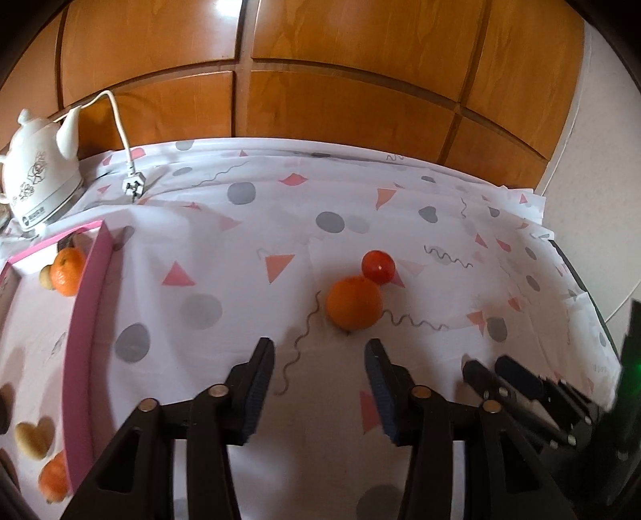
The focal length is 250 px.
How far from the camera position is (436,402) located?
0.223 ft

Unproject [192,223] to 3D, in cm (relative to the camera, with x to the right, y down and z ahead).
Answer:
(-12.0, -5.3, 20.8)

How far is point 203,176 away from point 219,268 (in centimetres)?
17.3

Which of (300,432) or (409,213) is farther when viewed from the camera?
(409,213)

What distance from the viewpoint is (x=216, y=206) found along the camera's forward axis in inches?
9.25

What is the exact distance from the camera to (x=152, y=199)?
22.4 cm

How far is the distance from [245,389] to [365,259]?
0.494 ft

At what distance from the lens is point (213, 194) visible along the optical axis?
0.237 metres

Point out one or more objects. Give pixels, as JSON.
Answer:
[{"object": "pink box", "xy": [86, 340]}]

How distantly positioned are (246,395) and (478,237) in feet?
1.142

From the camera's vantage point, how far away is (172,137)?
0.304 meters

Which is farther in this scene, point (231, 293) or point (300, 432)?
point (231, 293)

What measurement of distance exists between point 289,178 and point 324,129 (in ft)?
0.420

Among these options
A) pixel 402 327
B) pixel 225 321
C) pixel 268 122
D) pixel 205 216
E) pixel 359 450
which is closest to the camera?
pixel 359 450

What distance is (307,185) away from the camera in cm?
25.0

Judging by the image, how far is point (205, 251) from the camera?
0.633 feet

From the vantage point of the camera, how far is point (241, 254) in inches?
7.88

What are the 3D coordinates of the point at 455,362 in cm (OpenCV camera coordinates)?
(10.6, 6.5, 16.2)
